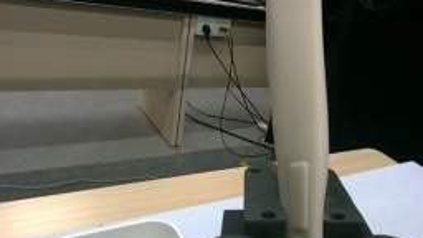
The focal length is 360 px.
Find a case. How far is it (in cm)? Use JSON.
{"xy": [298, 134], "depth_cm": 8.1}
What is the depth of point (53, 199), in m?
0.45
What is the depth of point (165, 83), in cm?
166.1
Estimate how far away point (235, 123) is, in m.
2.23
